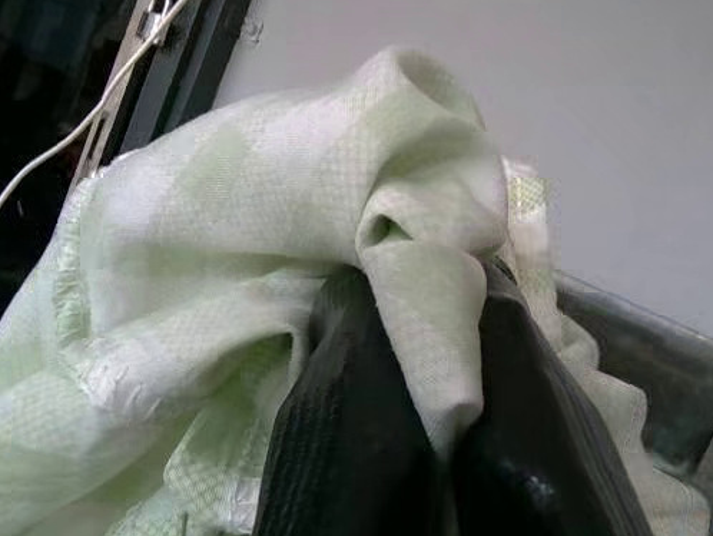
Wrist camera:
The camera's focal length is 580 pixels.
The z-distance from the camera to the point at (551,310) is 11.2 cm.
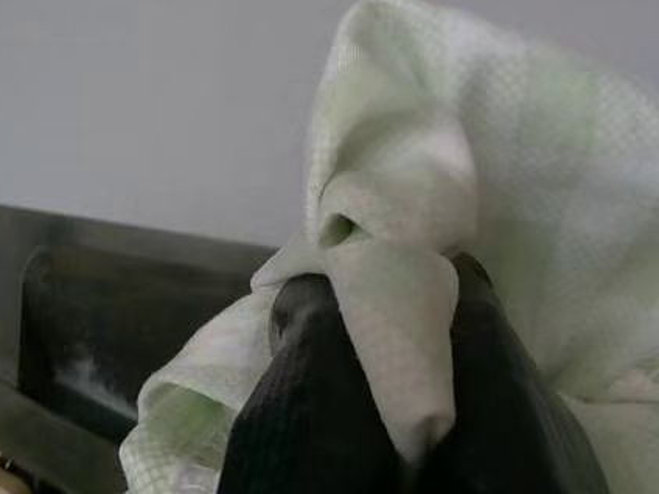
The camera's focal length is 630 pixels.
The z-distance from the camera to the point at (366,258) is 6.3 cm.
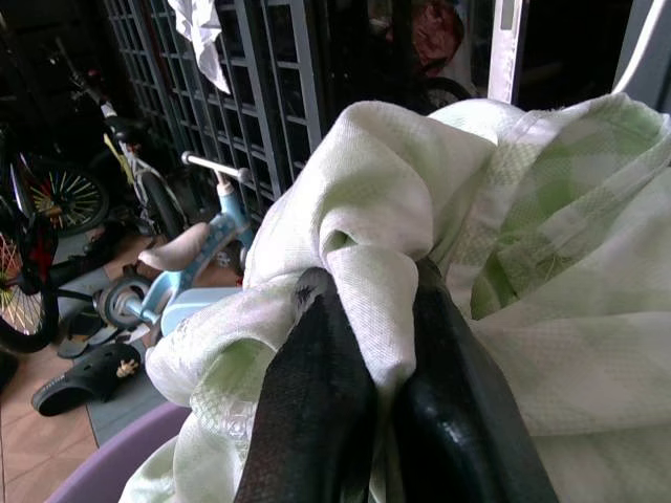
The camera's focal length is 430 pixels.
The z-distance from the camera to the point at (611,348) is 8.5 cm.
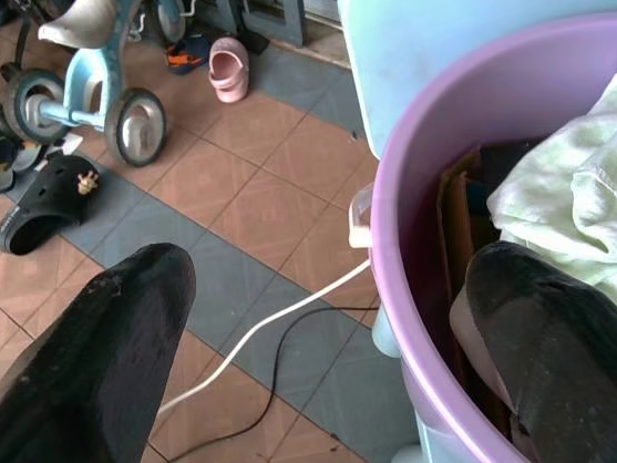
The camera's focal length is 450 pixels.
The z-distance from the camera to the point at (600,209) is 24.7 cm.
